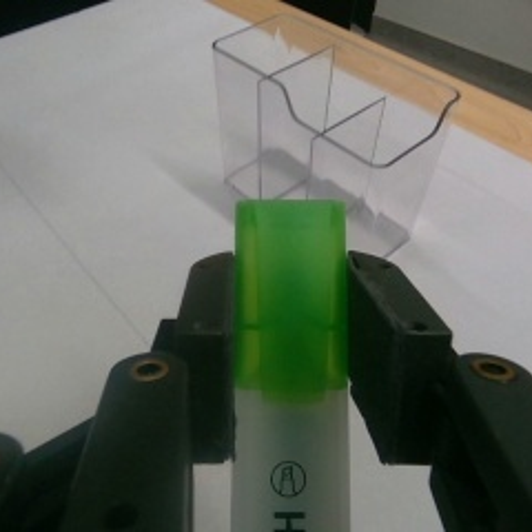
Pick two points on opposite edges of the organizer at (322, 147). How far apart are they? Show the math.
Actual size ≈ 13.5 cm
Edges: (216, 78), (431, 179)
Size in pixels = sqrt((431 - 216)^2 + (179 - 78)^2) = 238 px
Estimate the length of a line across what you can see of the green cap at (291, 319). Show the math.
Actual size ≈ 3.5 cm
Edges: (291, 202), (291, 400)
Size in pixels = 400 - 202 = 198 px
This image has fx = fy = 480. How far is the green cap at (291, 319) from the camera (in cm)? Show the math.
Distance from the camera = focal length * actual size / size in pixels = 480 * 3.5 / 198 = 8.5 cm
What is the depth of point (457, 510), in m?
0.07
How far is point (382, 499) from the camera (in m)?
0.21
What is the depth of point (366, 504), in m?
0.21
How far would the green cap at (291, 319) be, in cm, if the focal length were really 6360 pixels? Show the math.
Distance from the camera = focal length * actual size / size in pixels = 6360 * 3.5 / 198 = 112.4 cm
